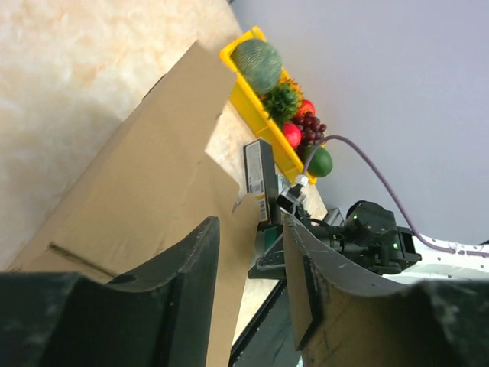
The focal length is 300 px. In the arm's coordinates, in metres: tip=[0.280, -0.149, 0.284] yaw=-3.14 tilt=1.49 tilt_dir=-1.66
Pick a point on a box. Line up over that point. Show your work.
Box: at (151, 183)
Going straight down, the gripper lands at: (61, 299)
Gap right in the picture: about -0.018 m, after correcting for the viewing angle (in raw pixels, the point is right of the landing spot)
Gap up in the picture: about 0.051 m
Picture right, in the arm's axes = (cos(yaw), sin(yaw)) = (cos(-3.14), sin(-3.14)) = (-1.000, -0.002)
Picture up, in the arm's axes = (-sin(yaw), cos(yaw)) = (0.002, -1.000)
Move = gap right * picture right + gap up * picture up = -0.018 * (-1.000, -0.002) + 0.051 * (0.002, -1.000) = (0.018, -0.051) m
Target = tip + move = (0.280, -0.149) + (0.018, -0.051) = (0.298, -0.200) m
Length of the move = sqrt(0.018^2 + (-0.051)^2) = 0.054 m
Lined up already (within 0.02 m)? 0.054 >= 0.02, so no
